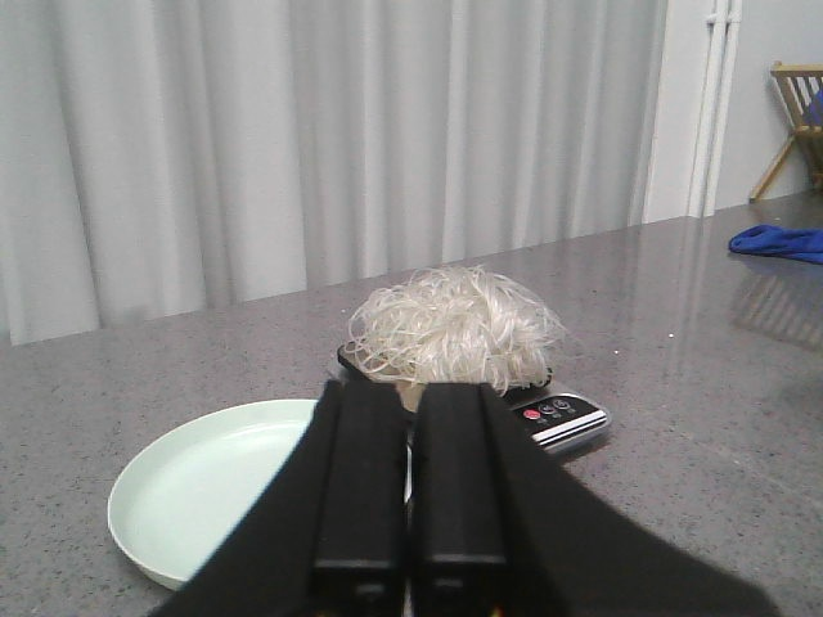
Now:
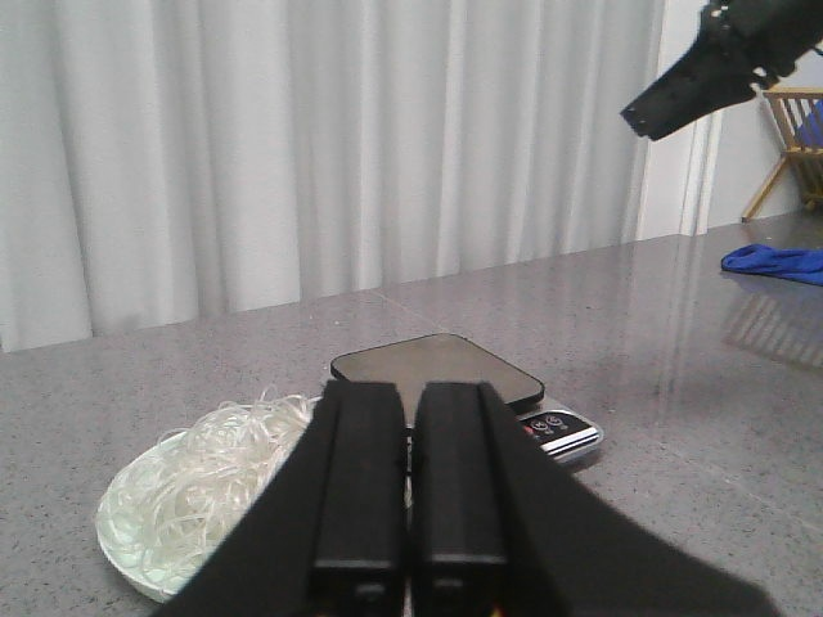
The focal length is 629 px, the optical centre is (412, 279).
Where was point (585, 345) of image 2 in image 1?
[592, 329]
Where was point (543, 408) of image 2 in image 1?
[550, 392]
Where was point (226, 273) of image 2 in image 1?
[232, 263]
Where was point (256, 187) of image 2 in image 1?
[260, 176]
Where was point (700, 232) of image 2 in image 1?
[707, 213]
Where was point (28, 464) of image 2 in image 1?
[39, 455]
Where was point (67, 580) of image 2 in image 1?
[79, 568]
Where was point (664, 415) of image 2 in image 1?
[672, 398]
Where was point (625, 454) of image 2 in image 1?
[633, 437]
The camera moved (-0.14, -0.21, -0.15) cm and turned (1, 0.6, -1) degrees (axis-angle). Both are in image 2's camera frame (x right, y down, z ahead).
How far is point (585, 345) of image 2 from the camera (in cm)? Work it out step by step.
In image 1: (592, 329)
Lens distortion: small
With the camera's turn undone = (592, 329) rotated by (-1, -0.6, 1) degrees = (584, 343)
Parallax in y = 343 - 345 = -2 px, too small to triangulate
Estimated depth: about 67.9 cm
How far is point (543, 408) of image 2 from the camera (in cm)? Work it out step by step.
In image 1: (550, 392)
Lens distortion: small
With the camera's turn undone = (550, 392) rotated by (-1, -0.6, 1) degrees = (541, 405)
Parallax in y = 405 - 408 = -3 px, too small to triangulate
Estimated depth: about 49.6 cm
